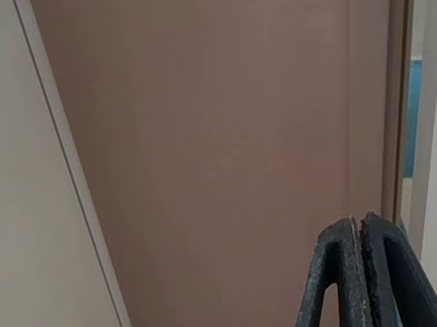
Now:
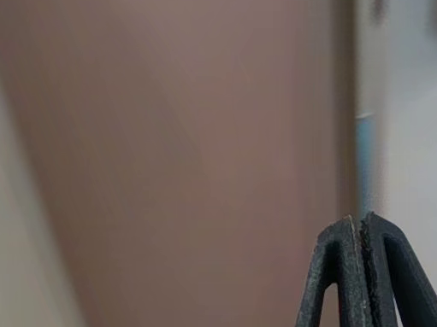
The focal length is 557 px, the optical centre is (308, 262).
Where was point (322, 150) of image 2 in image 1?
[375, 3]
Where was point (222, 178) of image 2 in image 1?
[257, 33]
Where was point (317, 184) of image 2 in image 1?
[366, 47]
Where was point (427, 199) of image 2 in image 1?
out of view
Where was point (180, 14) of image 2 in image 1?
out of view
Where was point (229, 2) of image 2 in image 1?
out of view
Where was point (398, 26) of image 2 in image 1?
out of view
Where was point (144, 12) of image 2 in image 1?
out of view
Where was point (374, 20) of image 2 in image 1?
out of view
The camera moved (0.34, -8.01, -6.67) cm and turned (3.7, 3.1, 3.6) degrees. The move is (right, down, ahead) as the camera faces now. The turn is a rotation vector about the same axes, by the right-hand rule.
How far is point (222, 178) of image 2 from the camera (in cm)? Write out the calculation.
Same point in image 1: (257, 33)
Lens distortion: small
With the camera's turn undone = (257, 33) rotated by (-3.7, -3.1, -3.6) degrees = (215, 77)
Shift in y = 77 − 178 = -101 px
Pixels from centre = 77 − 262 = -185 px
Depth = (focal length × move down − pixels from centre × move ahead) / shift = (557 × (-8.01) − (-185) × (-6.67)) / (-101) = (-4461.57 − 1233.95) / (-101) = -5695.52 / (-101) = 56.4 cm
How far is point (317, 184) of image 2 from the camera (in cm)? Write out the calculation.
Same point in image 1: (366, 47)
Lens distortion: small
With the camera's turn undone = (366, 47) rotated by (-3.7, -3.1, -3.6) degrees = (323, 86)
Shift in y = 86 − 184 = -98 px
Pixels from centre = 86 − 262 = -176 px
Depth = (focal length × move down − pixels from centre × move ahead) / shift = (557 × (-8.01) − (-176) × (-6.67)) / (-98) = (-4461.57 − 1173.92) / (-98) = -5635.49 / (-98) = 57.5 cm
